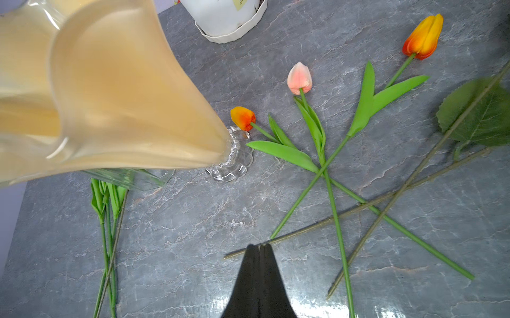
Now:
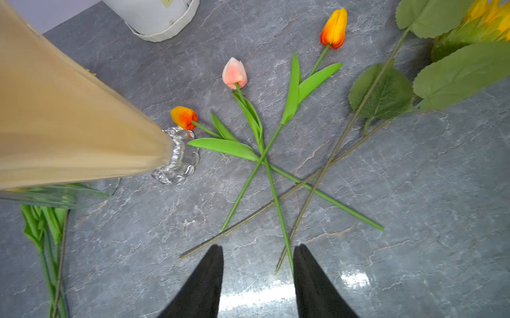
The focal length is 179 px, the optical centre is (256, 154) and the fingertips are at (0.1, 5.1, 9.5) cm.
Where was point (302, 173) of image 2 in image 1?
[368, 193]
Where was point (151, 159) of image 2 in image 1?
[214, 155]
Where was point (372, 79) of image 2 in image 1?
[470, 97]
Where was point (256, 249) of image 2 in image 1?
[306, 267]
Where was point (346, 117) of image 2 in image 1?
[428, 137]
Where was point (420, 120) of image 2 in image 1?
out of view
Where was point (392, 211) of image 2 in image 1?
[487, 259]
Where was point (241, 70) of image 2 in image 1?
[307, 75]
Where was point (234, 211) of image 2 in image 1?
[286, 220]
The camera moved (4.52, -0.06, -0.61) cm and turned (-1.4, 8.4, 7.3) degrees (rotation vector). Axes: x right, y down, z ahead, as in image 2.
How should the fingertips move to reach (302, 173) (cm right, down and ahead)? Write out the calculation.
In image 1: (368, 193)
Lens distortion: small
Without the rotation = (368, 193) rotated by (1.4, -8.4, -7.3) degrees = (337, 174)
Parallax in x = 337 - 302 = 35 px
Pixels from centre = 337 - 256 = 81 px
Depth = (focal length * move right - pixels from centre * move ahead) / parallax = (179 * 4.52 - 81 * (-0.61)) / 35 = (809.08 - (-49.41)) / 35 = 858.49 / 35 = 24.5 cm
Right of the camera ~ 6.4 cm
Down from the camera ~ 2.4 cm
From the fingertips = (right, down, depth) - fingertips = (6.4, 2.4, 24.5) - (0.1, 5.1, 9.5) = (6.3, -2.7, 15.0) cm
Is that point where the fingertips would close? no
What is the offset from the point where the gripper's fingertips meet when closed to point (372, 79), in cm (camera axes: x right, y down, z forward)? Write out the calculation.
In image 1: (470, 97)
Lens distortion: small
Without the rotation = (470, 97) rotated by (1.4, -8.4, -7.3) degrees = (409, 79)
Parallax in x = 409 - 372 = 37 px
Pixels from centre = 409 - 256 = 153 px
Depth = (focal length * move right - pixels from centre * move ahead) / parallax = (179 * 4.52 - 153 * (-0.61)) / 37 = (809.08 - (-93.33)) / 37 = 902.41 / 37 = 24.4 cm
Right of the camera ~ 15.8 cm
Down from the camera ~ -9.5 cm
From the fingertips = (right, down, depth) - fingertips = (15.8, -9.5, 24.4) - (0.1, 5.1, 9.5) = (15.7, -14.6, 14.9) cm
Is that point where the fingertips would close? no
